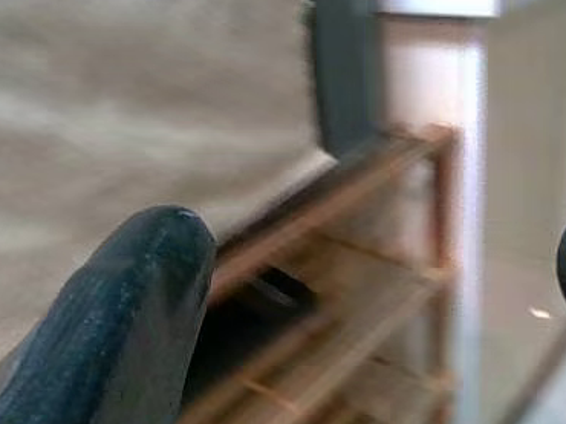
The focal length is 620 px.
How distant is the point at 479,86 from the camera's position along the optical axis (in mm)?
685

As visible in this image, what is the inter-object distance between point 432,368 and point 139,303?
856mm

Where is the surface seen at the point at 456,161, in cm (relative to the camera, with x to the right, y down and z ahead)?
(21.1, -6.2, 73.0)

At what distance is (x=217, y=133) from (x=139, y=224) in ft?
1.274

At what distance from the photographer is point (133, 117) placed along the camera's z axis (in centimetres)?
41.5

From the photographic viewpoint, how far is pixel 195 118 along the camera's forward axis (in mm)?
451

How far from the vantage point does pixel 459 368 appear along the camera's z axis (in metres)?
0.859

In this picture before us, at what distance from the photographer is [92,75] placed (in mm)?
392

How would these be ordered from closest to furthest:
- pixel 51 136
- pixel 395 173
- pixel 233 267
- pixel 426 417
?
pixel 51 136 → pixel 233 267 → pixel 395 173 → pixel 426 417

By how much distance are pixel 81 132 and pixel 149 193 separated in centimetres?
6.3

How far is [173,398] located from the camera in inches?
3.78

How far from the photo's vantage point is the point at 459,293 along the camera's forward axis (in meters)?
0.811

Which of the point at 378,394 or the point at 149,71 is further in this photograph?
the point at 378,394

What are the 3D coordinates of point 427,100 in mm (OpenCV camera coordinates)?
(177, -136, 734)

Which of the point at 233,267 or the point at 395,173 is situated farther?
the point at 395,173

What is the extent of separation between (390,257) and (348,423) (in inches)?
9.20

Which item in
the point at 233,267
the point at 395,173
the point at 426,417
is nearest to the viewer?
the point at 233,267

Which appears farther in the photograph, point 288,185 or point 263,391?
point 263,391

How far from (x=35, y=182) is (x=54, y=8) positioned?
10.3cm

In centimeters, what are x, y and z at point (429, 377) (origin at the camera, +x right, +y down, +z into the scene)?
(20.8, 23.4, 87.0)

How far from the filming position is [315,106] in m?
0.547

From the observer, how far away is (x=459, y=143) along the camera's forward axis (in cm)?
72.2

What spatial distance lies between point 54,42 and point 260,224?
0.231 m
